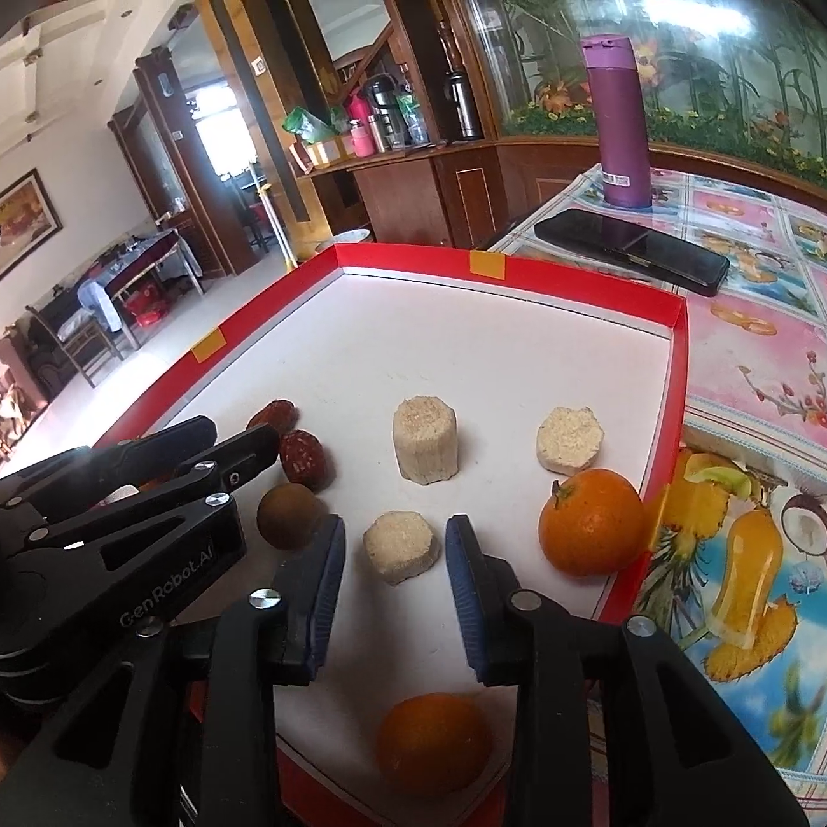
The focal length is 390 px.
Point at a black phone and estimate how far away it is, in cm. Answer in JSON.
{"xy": [629, 248], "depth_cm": 24.1}
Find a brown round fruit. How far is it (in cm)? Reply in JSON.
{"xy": [289, 515], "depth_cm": 13.6}
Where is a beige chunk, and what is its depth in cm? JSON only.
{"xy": [400, 547], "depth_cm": 12.2}
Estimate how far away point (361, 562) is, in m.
0.136
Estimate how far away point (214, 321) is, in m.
2.564
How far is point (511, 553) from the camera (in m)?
0.125
